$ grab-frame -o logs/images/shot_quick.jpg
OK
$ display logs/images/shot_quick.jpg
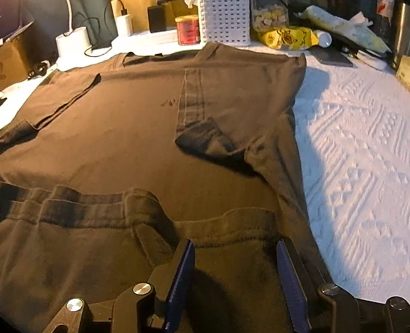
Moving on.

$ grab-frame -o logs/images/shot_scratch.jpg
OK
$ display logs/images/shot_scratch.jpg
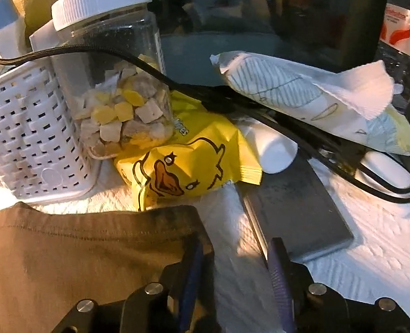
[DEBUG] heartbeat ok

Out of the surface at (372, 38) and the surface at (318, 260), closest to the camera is the surface at (318, 260).
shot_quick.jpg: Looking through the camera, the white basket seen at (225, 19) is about 0.378 m away.
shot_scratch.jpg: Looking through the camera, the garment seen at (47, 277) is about 0.121 m away.
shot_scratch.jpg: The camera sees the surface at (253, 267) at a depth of 0.128 m.
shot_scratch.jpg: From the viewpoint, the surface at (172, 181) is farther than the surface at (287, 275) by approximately 0.065 m.
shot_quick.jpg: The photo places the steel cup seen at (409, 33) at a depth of 0.260 m.
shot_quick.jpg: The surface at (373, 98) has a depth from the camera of 0.249 m.
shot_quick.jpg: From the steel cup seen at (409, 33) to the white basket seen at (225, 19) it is 0.360 m.
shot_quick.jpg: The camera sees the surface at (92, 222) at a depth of 0.156 m.
